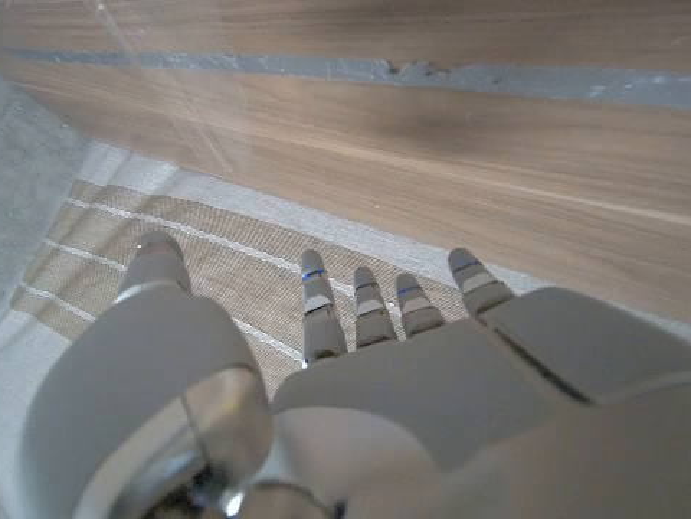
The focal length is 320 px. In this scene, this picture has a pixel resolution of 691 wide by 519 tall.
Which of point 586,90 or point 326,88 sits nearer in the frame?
point 586,90

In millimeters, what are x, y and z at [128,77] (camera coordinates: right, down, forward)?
(-264, -203, 364)

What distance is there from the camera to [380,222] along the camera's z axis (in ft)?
1.401

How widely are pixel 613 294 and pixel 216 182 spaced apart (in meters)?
0.563

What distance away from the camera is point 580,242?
0.295 meters

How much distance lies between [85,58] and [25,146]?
44.6 cm

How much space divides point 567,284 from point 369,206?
0.220m

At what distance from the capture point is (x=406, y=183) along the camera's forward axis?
325mm

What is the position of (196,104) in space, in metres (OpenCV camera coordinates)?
(-0.174, -0.165, 0.357)

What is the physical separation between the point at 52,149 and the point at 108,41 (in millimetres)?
543

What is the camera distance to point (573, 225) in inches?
10.97

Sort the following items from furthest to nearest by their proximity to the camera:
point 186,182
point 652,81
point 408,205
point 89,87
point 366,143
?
1. point 186,182
2. point 89,87
3. point 408,205
4. point 366,143
5. point 652,81

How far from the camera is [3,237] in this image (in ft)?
2.012

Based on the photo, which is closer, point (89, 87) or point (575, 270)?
point (575, 270)

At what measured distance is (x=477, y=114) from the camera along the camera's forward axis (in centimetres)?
22.0

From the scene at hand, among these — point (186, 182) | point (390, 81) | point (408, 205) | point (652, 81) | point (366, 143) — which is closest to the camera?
point (652, 81)

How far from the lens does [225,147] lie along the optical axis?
1.414ft

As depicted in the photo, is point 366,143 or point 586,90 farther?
point 366,143

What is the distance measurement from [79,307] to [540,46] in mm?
736

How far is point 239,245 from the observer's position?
1.629ft

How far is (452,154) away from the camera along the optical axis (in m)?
0.263

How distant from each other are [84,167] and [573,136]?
2.990ft

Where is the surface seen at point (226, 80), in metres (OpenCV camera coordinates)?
(-0.112, -0.153, 0.292)
